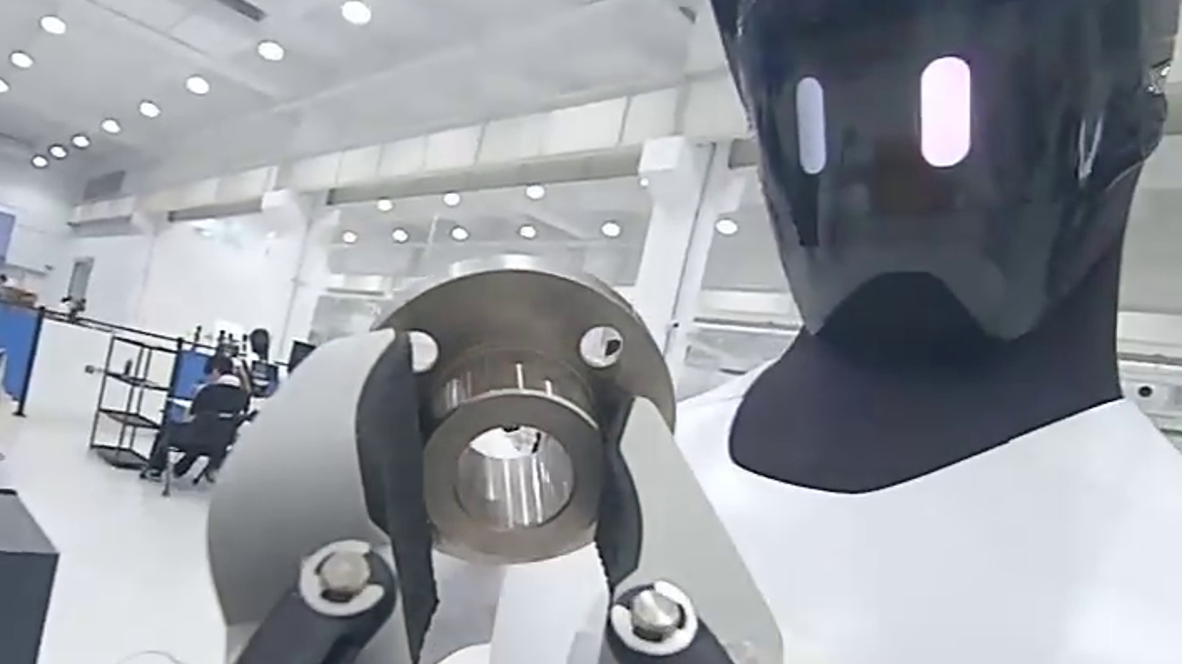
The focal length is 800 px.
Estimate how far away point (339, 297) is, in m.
7.70
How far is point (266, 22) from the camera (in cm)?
667.9
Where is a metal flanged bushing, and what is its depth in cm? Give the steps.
Location: (540, 362)
Edge pixels: (505, 263), (574, 548)
Apparent size = √((574 - 505)² + (548 - 263)²) = 293 px
Physical size ≈ 5.0 cm
Distance from the camera = focal length × physical size / apparent size = 800 × 5.0 / 293 = 13.7 cm
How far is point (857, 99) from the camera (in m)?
0.30
